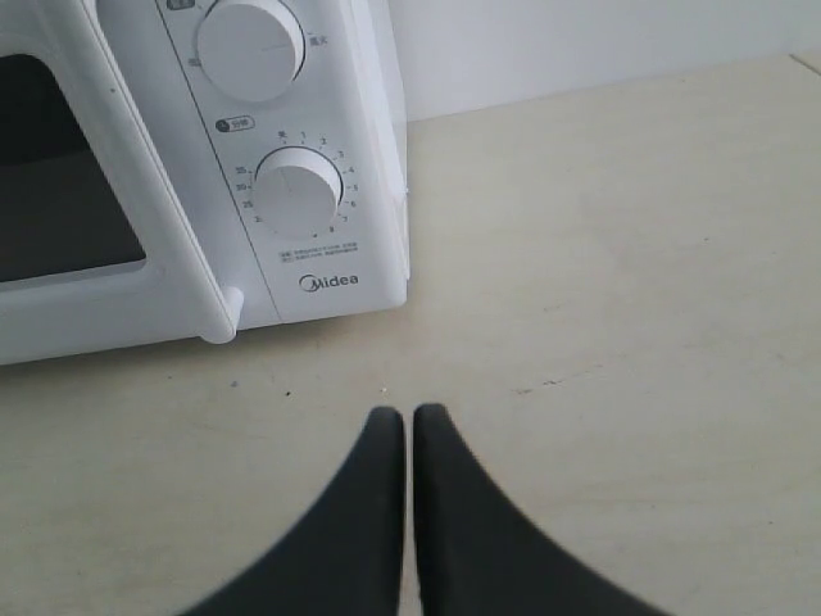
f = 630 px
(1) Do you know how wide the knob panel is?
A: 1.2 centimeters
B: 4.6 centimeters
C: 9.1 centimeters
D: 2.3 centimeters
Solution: B
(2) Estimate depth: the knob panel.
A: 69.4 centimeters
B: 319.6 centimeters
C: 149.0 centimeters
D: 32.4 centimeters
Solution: D
